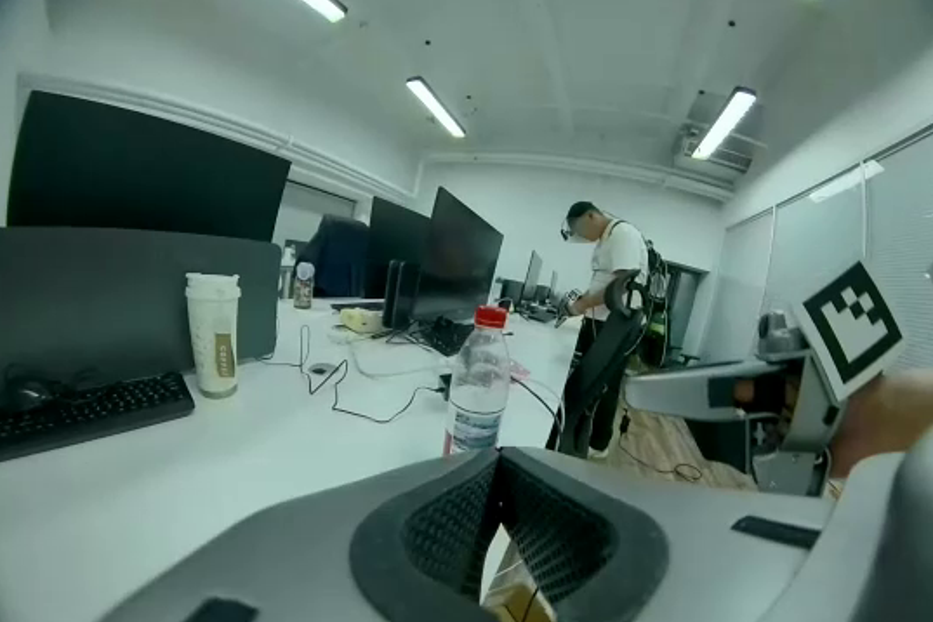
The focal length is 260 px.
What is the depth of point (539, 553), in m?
0.072
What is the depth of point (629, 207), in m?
3.264
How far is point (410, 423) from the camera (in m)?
0.417
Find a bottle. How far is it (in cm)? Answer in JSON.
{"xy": [475, 390], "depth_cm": 25.7}
